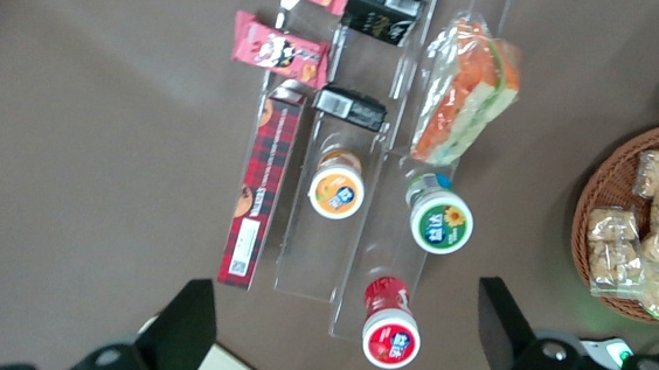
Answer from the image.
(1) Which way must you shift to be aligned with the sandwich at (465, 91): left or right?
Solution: Right.
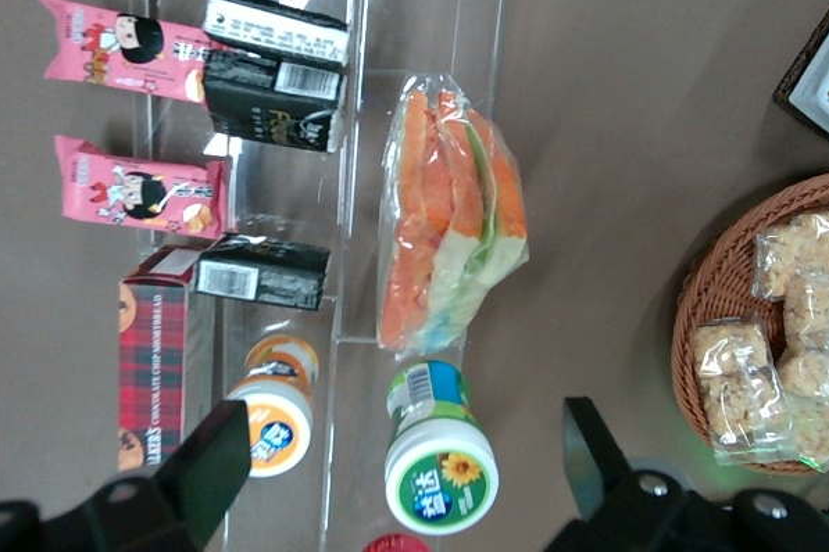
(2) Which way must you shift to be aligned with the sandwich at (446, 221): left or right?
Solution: Right.
